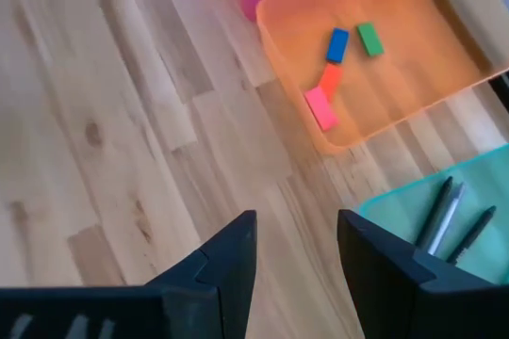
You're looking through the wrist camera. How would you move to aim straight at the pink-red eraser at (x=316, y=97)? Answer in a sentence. To point right at the pink-red eraser at (x=316, y=97), I need to shift 4.1 cm right and 0.9 cm up.
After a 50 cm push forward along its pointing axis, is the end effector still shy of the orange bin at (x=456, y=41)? no
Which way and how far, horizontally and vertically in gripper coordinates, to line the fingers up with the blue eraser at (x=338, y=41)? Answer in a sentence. The alignment correction needed for the blue eraser at (x=338, y=41) in the gripper's frame is 7.3 cm right and 7.3 cm up.
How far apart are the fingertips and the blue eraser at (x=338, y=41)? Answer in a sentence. The gap from the gripper tips to the blue eraser at (x=338, y=41) is around 33.9 cm.
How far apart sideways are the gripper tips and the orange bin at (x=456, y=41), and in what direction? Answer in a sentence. The lateral offset of the orange bin at (x=456, y=41) from the gripper fingertips is 23.2 cm right.
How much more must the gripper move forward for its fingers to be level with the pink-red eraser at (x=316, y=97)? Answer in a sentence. Counting only the direction the gripper points, the pink-red eraser at (x=316, y=97) is ahead of the jaw tips by 27.5 cm.
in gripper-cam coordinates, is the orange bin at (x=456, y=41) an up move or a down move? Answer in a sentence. In the camera picture, the vertical way to aim at the orange bin at (x=456, y=41) is up.
